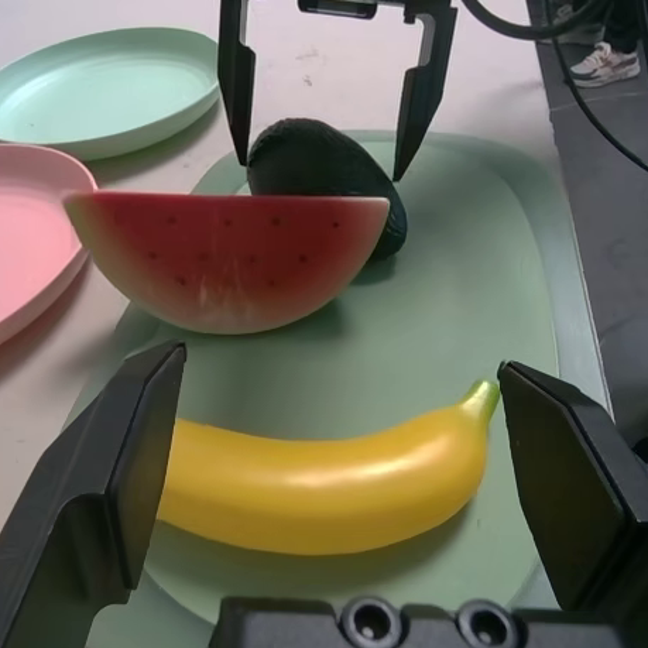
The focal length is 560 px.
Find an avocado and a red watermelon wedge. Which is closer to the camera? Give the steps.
Avocado: at (301, 156), depth ~ 25.8 cm
Red watermelon wedge: at (219, 264), depth ~ 21.6 cm
Depths: 21.6 < 25.8
Answer: red watermelon wedge
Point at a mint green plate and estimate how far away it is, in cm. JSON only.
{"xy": [100, 95], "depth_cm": 42.9}
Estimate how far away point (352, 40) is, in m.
0.465
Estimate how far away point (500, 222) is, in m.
0.293
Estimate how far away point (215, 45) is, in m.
0.426
